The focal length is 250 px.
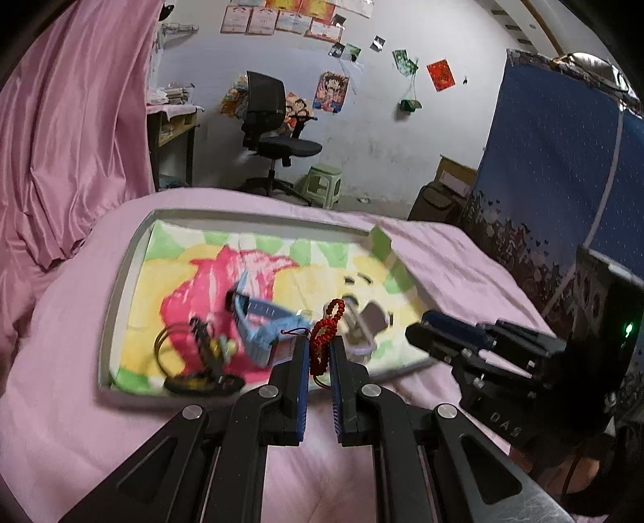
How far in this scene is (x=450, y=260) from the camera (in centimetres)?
47.5

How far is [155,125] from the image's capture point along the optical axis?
0.571 m

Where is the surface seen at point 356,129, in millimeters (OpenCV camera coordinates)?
(330, -1300, 1838)

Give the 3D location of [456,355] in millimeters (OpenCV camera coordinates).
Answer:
(92, 50, 141)

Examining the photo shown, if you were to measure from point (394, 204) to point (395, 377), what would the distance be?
2.511m

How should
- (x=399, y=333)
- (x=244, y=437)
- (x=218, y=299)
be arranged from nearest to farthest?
(x=244, y=437)
(x=218, y=299)
(x=399, y=333)

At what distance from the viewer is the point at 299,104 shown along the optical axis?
1.581m

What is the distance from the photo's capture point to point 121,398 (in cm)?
10.6

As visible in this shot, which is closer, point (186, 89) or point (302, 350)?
point (302, 350)

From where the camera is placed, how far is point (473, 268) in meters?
0.488

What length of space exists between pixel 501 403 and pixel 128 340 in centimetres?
26.3

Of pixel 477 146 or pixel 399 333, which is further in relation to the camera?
pixel 477 146

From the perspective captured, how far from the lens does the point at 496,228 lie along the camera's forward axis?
3.349 feet

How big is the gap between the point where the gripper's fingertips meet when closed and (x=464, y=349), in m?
0.100

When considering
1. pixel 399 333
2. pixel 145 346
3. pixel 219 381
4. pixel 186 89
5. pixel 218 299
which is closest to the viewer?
pixel 219 381

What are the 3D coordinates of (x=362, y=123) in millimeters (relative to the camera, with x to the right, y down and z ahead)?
(388, -1360, 1816)

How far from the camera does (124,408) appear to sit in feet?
0.377

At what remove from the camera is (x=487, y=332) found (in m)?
0.144

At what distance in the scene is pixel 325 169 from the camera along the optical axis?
1.848 metres

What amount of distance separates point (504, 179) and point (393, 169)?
1.396 metres

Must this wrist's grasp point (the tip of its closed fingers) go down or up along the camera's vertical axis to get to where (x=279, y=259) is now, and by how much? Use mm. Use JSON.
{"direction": "up", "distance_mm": 62}

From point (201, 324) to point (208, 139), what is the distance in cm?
190.6

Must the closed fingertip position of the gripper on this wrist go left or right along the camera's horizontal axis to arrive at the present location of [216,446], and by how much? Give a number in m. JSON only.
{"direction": "left", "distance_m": 0.031}

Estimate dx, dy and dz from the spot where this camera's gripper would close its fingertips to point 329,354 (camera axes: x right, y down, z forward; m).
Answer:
(0.005, -0.002, -0.025)

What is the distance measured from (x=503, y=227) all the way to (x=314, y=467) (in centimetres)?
132.1

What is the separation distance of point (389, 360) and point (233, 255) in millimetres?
214

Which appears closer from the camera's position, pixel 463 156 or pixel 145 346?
pixel 145 346
